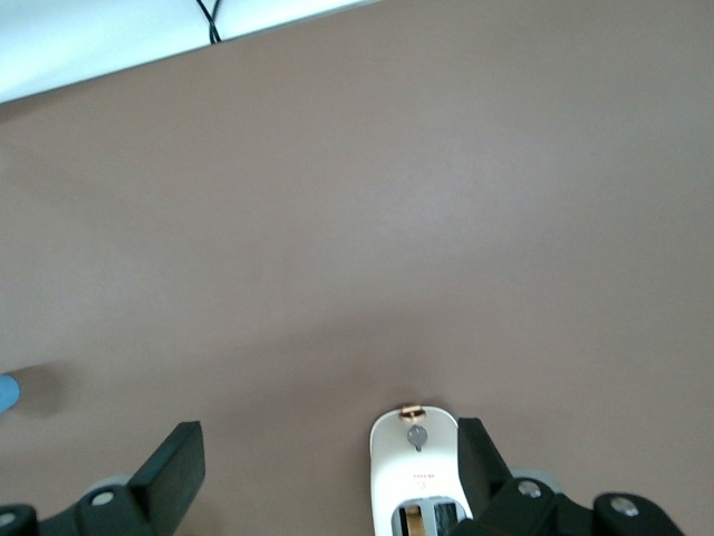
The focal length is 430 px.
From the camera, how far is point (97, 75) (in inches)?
26.36

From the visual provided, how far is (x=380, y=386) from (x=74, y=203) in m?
0.566

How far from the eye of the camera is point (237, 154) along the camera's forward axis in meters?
0.659

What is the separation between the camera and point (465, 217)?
63.9 cm

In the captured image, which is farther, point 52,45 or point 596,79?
point 52,45

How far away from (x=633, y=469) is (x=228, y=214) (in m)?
0.723

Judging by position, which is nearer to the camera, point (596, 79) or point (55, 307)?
point (596, 79)

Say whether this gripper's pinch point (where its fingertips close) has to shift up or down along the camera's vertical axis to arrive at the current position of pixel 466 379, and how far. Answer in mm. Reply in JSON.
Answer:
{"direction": "down", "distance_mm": 105}

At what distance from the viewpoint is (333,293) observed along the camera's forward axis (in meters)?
0.659

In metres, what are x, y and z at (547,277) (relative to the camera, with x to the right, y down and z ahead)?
(0.276, 0.011, 0.635)

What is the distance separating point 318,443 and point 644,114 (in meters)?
0.687

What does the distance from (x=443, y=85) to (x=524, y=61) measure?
12.1 centimetres

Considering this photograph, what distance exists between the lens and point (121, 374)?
0.693 m

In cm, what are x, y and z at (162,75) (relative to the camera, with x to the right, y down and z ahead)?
(-30.5, -30.0, 66.2)

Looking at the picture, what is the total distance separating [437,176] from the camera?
0.639 meters

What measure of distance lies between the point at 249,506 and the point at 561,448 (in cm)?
49.7

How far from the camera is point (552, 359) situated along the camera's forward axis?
25.22 inches

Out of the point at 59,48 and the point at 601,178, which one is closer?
the point at 601,178

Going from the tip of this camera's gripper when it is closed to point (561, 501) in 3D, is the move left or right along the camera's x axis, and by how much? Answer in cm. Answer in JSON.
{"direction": "right", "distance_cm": 6.1}

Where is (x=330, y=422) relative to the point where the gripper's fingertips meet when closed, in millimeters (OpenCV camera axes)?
(-34, 178, 507)

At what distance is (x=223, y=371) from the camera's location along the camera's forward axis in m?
0.679

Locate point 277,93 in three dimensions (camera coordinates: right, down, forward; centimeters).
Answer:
(-12.5, -26.7, 65.0)

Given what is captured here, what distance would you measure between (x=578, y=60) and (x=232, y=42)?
511 mm

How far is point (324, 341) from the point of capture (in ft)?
2.180

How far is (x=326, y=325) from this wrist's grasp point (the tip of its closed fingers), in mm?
501
